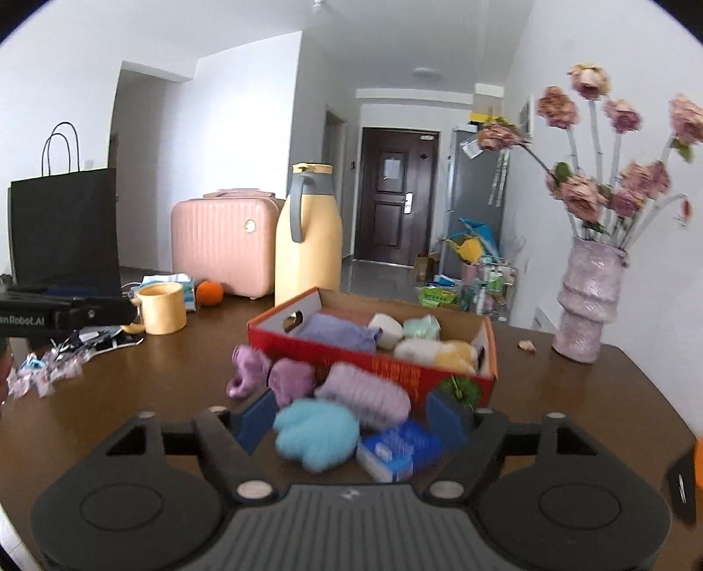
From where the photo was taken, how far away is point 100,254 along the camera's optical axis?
51.9 cm

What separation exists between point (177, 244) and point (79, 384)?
470 millimetres

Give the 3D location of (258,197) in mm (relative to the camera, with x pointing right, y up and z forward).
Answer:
(-213, 272, 685)

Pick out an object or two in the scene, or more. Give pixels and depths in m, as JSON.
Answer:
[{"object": "box", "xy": [373, 360], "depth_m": 0.378}]

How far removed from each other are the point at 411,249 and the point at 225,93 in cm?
335.9

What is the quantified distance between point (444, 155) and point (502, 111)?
4.721ft

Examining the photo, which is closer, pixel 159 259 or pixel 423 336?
pixel 423 336

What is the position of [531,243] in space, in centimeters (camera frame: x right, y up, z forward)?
(108.3, 45.2, 173.4)

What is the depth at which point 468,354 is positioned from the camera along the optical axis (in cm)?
42.5

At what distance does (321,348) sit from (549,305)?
1300 mm

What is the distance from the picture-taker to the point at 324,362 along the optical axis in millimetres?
401

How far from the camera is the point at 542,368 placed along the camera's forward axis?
1.684 ft

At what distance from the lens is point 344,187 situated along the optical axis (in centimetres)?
427.0

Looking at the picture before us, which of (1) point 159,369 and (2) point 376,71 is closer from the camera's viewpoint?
(1) point 159,369

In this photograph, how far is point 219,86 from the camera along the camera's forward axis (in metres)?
2.57

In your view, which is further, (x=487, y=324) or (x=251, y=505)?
(x=487, y=324)

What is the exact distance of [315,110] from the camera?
2925mm

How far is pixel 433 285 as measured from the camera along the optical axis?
3.04m
